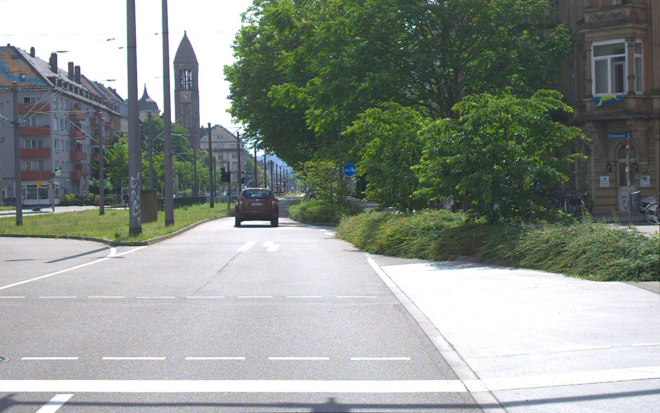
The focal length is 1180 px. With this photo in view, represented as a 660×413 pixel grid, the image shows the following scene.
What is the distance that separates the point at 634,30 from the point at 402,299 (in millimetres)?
37095

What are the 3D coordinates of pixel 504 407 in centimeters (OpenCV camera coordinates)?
(121, 140, 808)

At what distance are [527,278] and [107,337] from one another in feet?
27.2

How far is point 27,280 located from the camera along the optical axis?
62.5 ft

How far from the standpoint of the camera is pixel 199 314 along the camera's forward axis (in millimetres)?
13794

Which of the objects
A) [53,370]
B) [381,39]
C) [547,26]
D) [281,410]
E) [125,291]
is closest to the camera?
[281,410]

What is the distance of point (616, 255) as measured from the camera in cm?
1722

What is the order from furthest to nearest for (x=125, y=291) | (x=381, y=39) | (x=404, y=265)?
(x=381, y=39) > (x=404, y=265) > (x=125, y=291)

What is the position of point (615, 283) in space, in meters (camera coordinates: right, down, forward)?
(4.00, 1.12, 16.35)

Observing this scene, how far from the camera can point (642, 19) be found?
49640 mm

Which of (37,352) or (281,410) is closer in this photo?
(281,410)

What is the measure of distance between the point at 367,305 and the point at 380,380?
5.69 meters

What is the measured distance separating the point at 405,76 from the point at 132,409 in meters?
43.9

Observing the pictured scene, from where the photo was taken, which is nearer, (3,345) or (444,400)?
(444,400)

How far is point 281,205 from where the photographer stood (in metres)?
48.1

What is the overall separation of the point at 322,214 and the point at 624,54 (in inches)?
581

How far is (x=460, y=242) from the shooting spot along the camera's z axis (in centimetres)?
2346

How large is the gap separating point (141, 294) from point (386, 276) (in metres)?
4.82

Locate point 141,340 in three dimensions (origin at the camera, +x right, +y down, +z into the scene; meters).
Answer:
(-1.81, 1.33, 11.41)

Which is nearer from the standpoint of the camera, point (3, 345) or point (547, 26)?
point (3, 345)

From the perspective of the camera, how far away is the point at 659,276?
16227mm

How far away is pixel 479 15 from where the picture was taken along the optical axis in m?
55.9

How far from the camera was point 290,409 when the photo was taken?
312 inches
